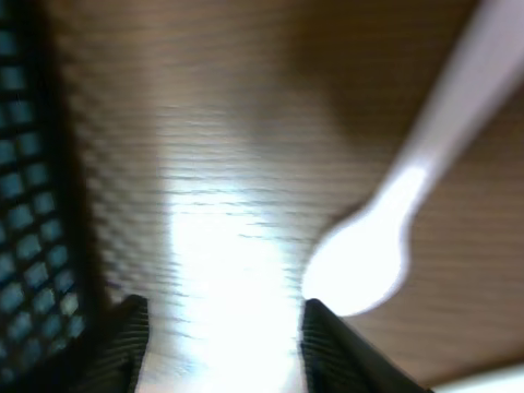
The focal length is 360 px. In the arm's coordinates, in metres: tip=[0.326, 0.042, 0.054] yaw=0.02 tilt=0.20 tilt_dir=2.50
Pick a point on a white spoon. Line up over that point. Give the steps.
White spoon: pixel (360, 260)
Spot straight below the gripper: (247, 229)
Error right in the picture ~ 0.050 m
Error up in the picture ~ -0.011 m
Picture right, in the arm's axes = (cos(yaw), sin(yaw)) = (cos(0.02), sin(0.02)) = (1.000, 0.020)
Picture up, in the arm's axes = (-sin(yaw), cos(yaw)) = (-0.020, 1.000)
Move = error right * picture right + error up * picture up = 0.050 * (1.000, 0.020) + (-0.011) * (-0.020, 1.000) = (0.050, -0.010) m
Goal = tip + move = (0.326, 0.042) + (0.050, -0.010) = (0.376, 0.032) m
Distance to move = sqrt(0.050**2 + (-0.010)**2) = 0.051 m
Lined up before the move (within 0.02 m)? 0.051 >= 0.02, so no
